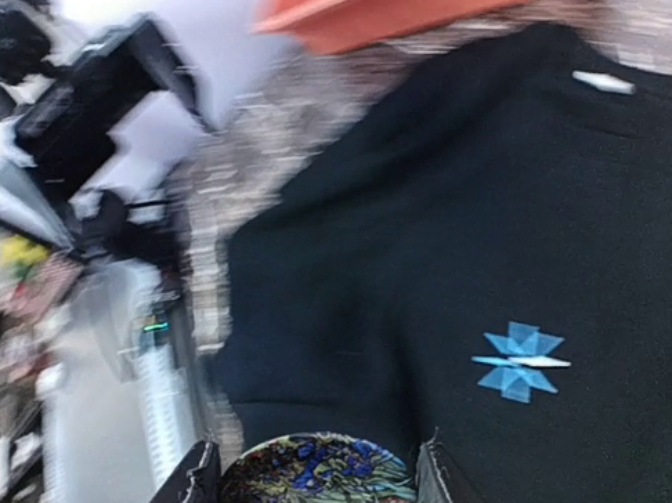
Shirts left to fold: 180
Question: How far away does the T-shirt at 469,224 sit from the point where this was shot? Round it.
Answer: 37cm

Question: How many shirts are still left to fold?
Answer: 180 shirts

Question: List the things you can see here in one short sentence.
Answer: There is a black T-shirt with a blue design, a round colourful patterned object, an orange object and some blurry black and white items.

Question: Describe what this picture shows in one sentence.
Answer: A dark shirt with a blue design lies spread out on a mottled surface, with a round patterned object at the bottom edge and blurry clutter on the left.

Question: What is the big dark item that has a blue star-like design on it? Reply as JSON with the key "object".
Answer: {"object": "T-shirt"}

